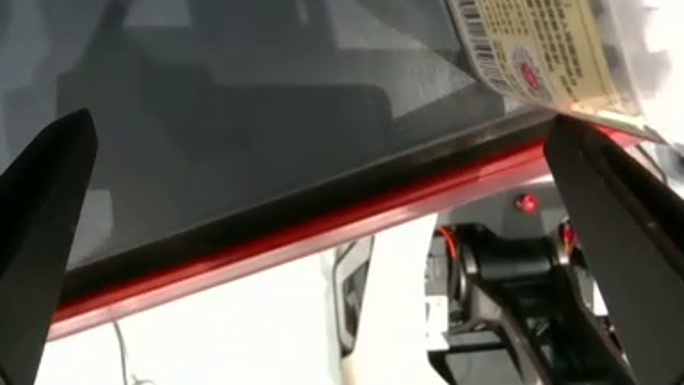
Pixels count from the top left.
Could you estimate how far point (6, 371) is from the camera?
Maybe 0.085m.
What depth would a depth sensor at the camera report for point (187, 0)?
Close to 0.140m.
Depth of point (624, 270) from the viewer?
The camera is 0.108m from point (624, 270).
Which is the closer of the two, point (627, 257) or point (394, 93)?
Point (627, 257) is closest.
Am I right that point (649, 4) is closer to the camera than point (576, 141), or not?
Yes.
